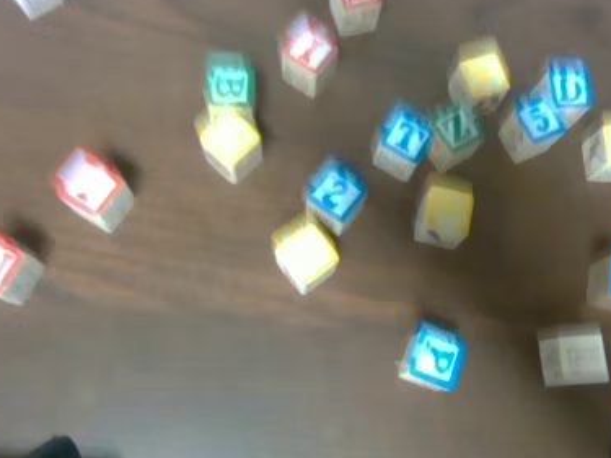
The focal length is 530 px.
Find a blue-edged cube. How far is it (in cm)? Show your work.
Position in the image: (430, 365)
Opposite edges: (425, 386), (444, 327)
Span in the image = sqrt((444 - 425)^2 + (386 - 327)^2) = 62 px
Real span: about 3.9 cm
Distance = focal length * real span / span in the image = 530 * 3.9 / 62 = 33.3 cm
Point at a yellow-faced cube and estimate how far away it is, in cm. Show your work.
Position in the image: (303, 246)
Opposite edges: (282, 268), (328, 234)
Span in the image = sqrt((328 - 282)^2 + (268 - 234)^2) = 57 px
Real span: about 3.6 cm
Distance = focal length * real span / span in the image = 530 * 3.6 / 57 = 33.5 cm
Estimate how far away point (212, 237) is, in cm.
36.3
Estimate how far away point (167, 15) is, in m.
0.399
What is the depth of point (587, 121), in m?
0.416
